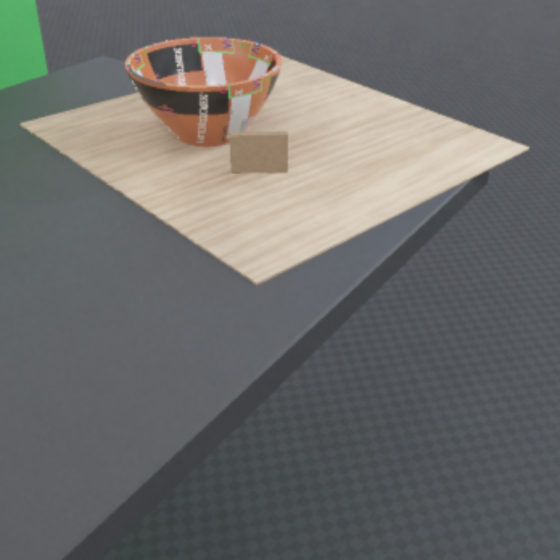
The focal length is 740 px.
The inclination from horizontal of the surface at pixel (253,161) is 90 degrees.
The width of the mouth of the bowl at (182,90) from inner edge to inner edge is 141 mm.
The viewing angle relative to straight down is 55 degrees.
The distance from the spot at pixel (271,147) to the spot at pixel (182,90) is 92 mm.
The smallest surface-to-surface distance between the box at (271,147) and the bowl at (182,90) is 26 mm.
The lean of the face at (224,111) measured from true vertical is 27 degrees.
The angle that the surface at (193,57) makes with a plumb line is 22 degrees.
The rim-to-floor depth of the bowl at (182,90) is 72 mm.
